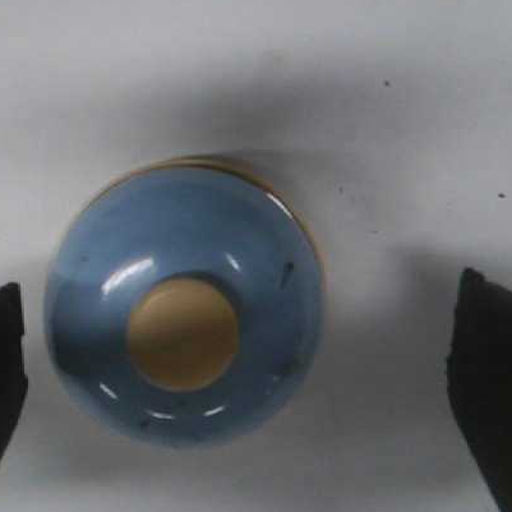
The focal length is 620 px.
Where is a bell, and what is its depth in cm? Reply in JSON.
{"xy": [184, 336], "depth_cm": 11.2}
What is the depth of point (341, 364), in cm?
15.6
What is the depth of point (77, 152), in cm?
15.5
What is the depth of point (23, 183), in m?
0.154
